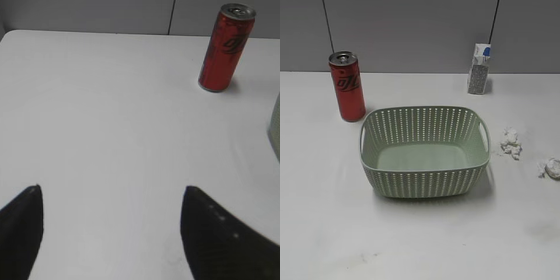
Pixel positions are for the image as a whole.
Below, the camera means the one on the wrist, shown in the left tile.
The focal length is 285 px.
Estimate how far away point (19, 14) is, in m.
0.666
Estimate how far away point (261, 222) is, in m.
0.368
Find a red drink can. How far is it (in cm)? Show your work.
Position in the image: (225, 48)
Edges: (209, 42), (241, 53)
Size in pixels = sqrt((241 - 209)^2 + (53 - 42)^2) = 34 px
Physical size: about 5.4 cm
Depth = focal length * physical size / size in pixels = 285 * 5.4 / 34 = 45.3 cm
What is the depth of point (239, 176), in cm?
41.5
